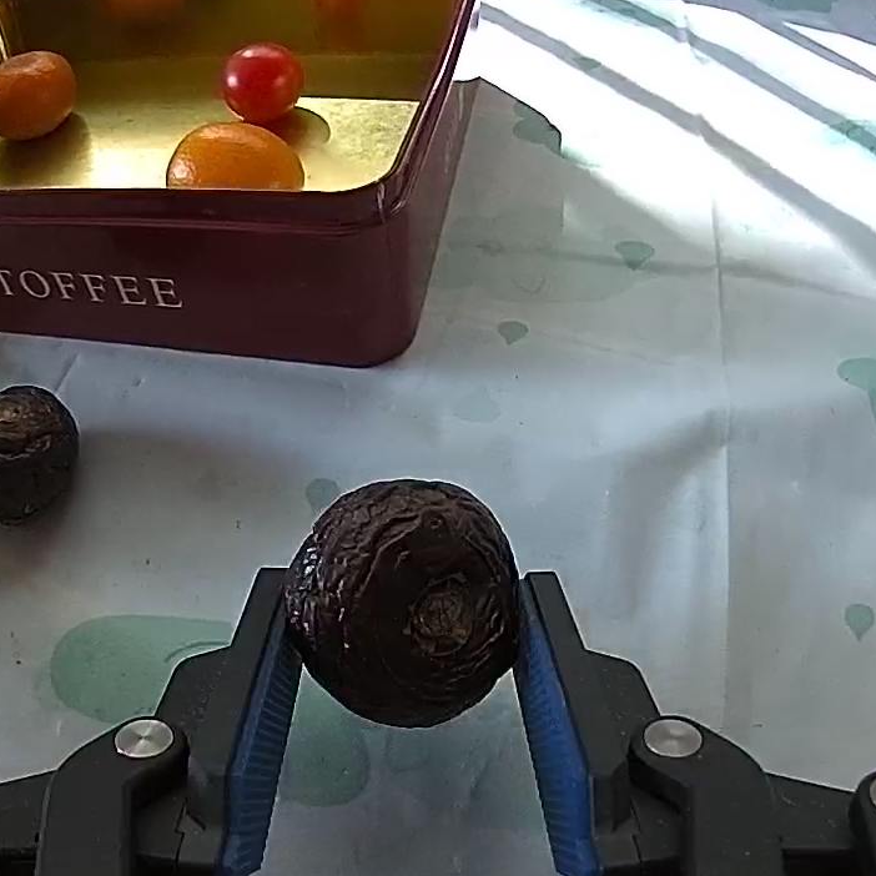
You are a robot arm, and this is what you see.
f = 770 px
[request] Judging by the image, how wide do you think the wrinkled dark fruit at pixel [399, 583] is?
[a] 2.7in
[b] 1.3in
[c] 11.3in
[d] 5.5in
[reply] [b] 1.3in
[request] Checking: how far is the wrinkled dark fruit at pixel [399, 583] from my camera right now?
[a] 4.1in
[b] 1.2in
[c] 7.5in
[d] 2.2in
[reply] [a] 4.1in
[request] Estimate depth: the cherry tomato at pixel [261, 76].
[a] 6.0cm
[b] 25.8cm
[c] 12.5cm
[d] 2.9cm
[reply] [b] 25.8cm
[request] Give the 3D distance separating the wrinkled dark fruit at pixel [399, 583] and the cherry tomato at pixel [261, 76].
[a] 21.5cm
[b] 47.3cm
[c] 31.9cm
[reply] [a] 21.5cm
